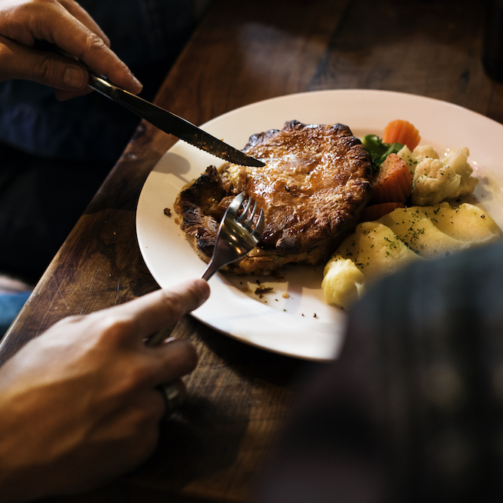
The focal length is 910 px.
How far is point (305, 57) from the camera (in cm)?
71.4
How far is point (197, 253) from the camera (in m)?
0.533
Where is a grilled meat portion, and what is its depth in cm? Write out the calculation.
Position in the image: (287, 194)
Endpoints: (185, 231), (370, 163)
Apparent size = √((370 - 185)² + (231 - 163)²) = 197 px
Actual size ≈ 12.0 cm
Distance = focal length · actual size / apparent size = 910 · 12.0 / 197 = 55.4 cm
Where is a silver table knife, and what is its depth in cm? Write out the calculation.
Position in the image: (171, 123)
Endpoints: (91, 80), (261, 167)
Apparent size = √((261 - 91)² + (167 - 80)²) = 191 px
Actual size ≈ 12.1 cm
Distance = focal length · actual size / apparent size = 910 · 12.1 / 191 = 57.6 cm
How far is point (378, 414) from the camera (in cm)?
26.3
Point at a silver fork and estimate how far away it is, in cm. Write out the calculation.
Position in the image: (235, 234)
Endpoints: (207, 281), (254, 201)
Apparent size = √((254 - 207)² + (281 - 201)²) = 93 px
Actual size ≈ 5.2 cm
Distance = focal length · actual size / apparent size = 910 · 5.2 / 93 = 50.9 cm
